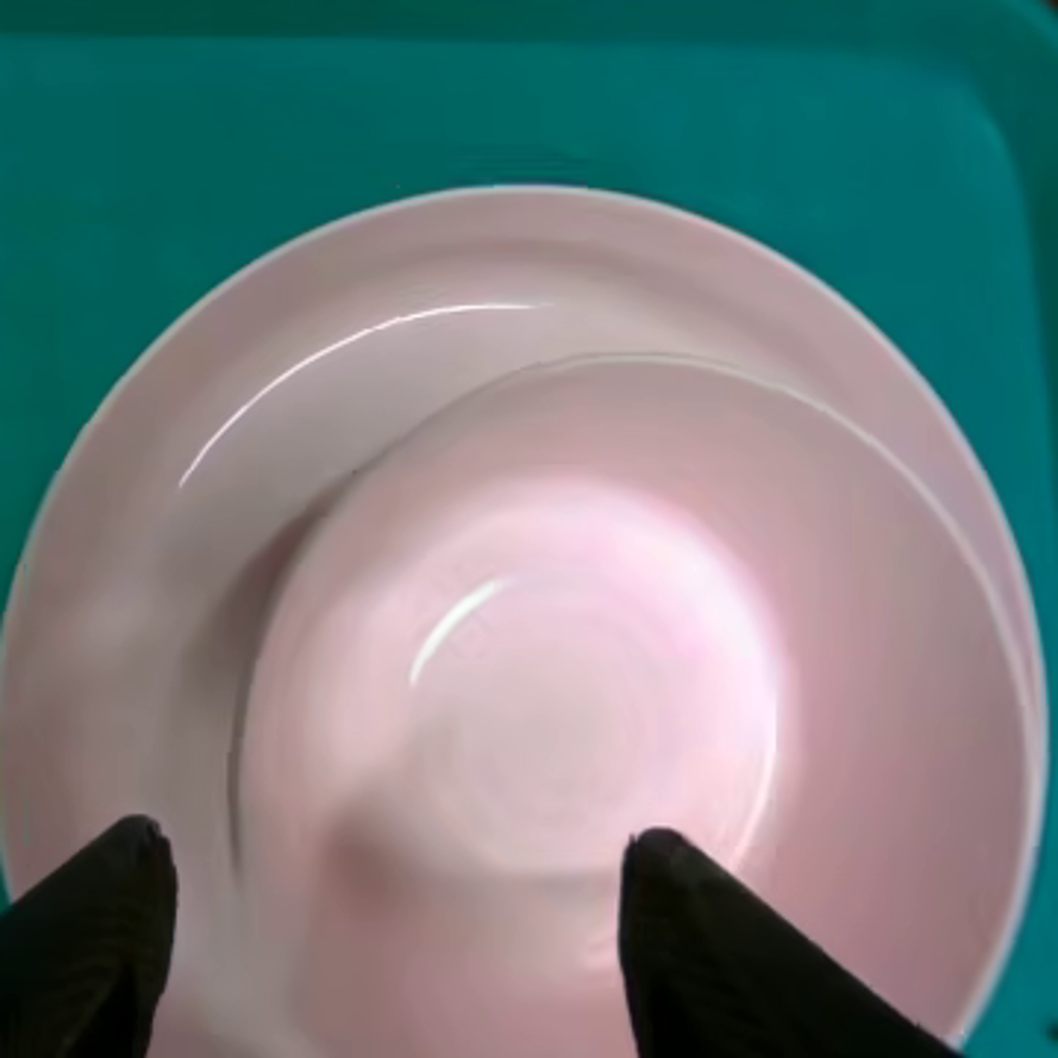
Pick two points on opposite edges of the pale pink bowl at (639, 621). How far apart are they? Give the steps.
Real size ~ 14.7 cm
Edge pixels: (244, 725), (1031, 685)
Size in the image = sqrt((1031 - 244)**2 + (725 - 685)**2) = 788 px
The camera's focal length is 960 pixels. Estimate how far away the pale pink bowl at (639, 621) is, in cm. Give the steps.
Depth = focal length * real size / size in the image = 960 * 14.7 / 788 = 17.9 cm
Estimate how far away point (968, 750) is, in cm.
18.3
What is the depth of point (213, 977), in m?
0.17
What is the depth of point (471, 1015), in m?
0.18
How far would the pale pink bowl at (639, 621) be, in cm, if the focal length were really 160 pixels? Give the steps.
Depth = focal length * real size / size in the image = 160 * 14.7 / 788 = 3.0 cm
